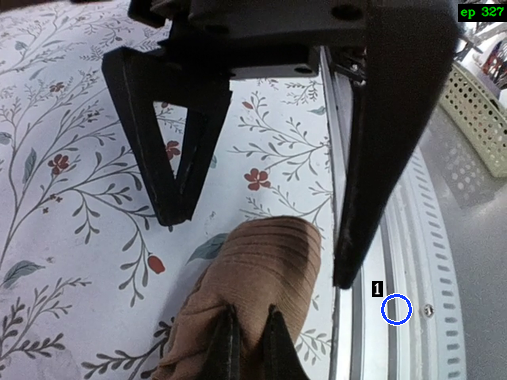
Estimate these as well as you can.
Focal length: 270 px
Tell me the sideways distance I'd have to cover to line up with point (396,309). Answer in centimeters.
9.6 cm to the right
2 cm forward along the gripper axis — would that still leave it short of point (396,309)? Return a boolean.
true
